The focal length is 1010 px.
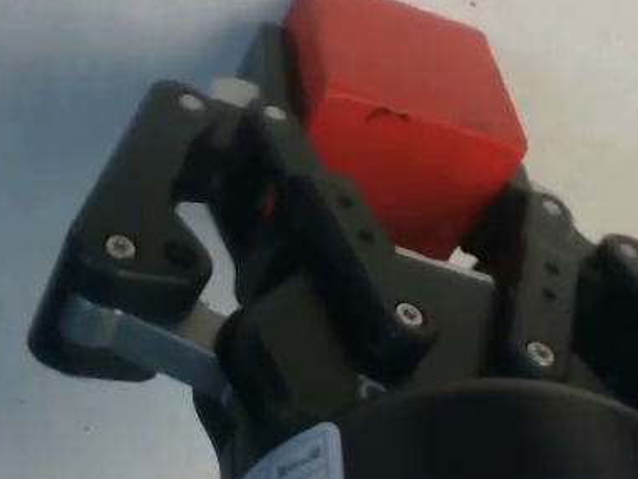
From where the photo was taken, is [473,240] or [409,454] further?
[473,240]

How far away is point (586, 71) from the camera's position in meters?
0.279

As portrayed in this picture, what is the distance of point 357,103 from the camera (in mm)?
214

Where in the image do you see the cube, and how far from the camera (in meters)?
(407,82), 0.228 meters

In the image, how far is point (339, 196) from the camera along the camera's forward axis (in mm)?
173

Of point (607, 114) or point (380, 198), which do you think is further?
point (607, 114)

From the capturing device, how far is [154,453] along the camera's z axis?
14.73 inches

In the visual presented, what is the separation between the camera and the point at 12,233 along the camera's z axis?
0.297m

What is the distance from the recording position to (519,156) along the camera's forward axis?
0.234 meters

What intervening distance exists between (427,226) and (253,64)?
0.185ft

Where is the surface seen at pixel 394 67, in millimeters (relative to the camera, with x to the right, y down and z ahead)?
(17, -38, 230)

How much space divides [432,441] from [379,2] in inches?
6.15

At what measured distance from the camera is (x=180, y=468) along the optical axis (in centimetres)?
38.1

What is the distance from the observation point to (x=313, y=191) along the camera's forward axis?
173mm

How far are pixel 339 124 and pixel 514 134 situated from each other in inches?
1.74

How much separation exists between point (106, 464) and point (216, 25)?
19.0 centimetres

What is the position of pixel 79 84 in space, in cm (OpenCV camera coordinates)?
(-6.3, -4.1, 26.6)

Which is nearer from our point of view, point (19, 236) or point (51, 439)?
point (19, 236)
